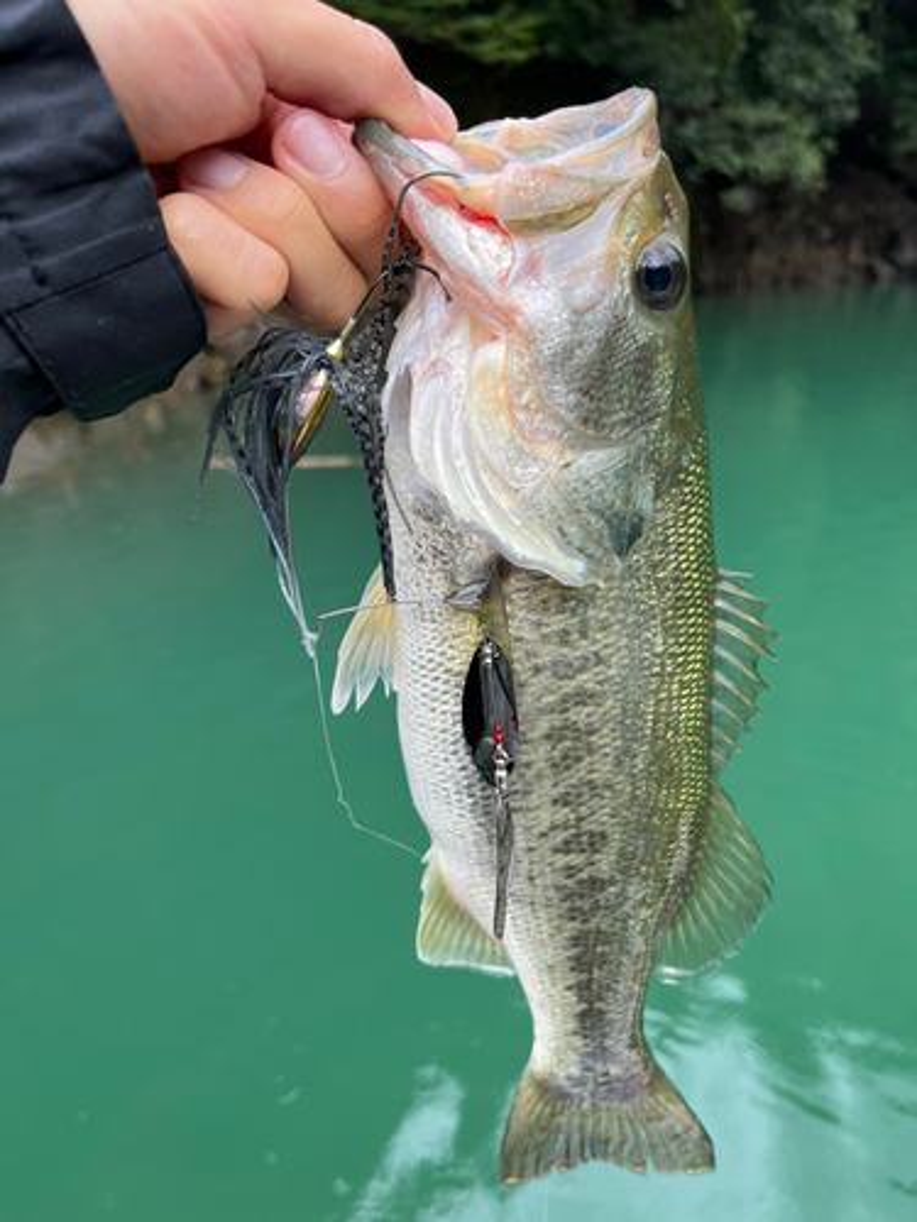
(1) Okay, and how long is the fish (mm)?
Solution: 265 millimeters.
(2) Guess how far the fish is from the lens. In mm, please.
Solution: 294 millimeters.
